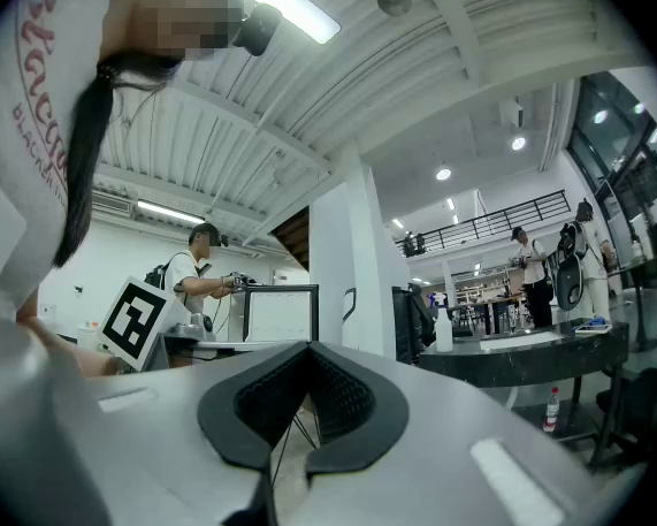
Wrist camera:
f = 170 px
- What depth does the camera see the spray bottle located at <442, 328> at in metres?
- ~0.72 meters
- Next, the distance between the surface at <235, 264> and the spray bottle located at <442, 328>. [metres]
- ~4.39 meters
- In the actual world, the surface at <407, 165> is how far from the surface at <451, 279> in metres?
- ~4.12 meters
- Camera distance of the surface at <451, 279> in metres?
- ~5.49 meters
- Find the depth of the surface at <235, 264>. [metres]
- ~4.02 meters
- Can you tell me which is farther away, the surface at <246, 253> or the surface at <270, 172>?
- the surface at <246, 253>
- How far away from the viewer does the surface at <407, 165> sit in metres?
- ~5.03 meters
